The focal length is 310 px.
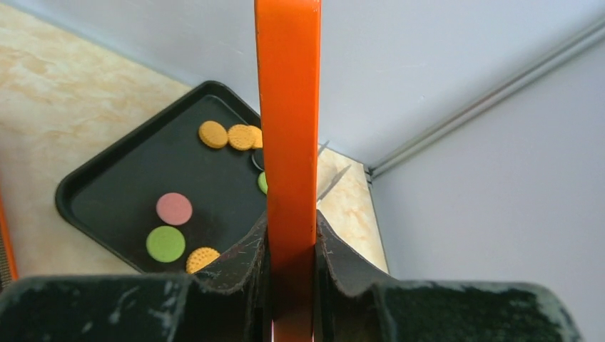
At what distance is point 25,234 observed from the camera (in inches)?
11.73

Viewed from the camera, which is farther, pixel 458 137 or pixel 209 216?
pixel 458 137

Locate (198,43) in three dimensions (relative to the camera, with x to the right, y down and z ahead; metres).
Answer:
(-0.168, -0.208, 0.494)

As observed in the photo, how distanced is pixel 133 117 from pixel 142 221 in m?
0.158

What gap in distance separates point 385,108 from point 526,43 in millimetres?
272

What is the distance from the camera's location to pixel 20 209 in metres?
0.304

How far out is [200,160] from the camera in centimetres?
47.3

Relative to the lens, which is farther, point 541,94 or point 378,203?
point 378,203

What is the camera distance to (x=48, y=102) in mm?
371

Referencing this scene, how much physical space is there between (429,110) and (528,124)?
184mm

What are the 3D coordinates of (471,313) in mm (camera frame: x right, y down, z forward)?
(17, 14, 32)

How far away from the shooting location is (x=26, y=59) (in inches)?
14.94

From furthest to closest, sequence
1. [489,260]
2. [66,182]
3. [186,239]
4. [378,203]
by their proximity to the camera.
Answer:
[378,203], [489,260], [186,239], [66,182]

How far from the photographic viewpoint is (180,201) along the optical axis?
0.411m

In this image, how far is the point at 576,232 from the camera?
48.0cm

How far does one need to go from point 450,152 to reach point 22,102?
2.421 ft

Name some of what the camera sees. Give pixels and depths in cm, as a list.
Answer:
- black tray [121,179]: 38.3 cm

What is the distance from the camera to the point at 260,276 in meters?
0.084
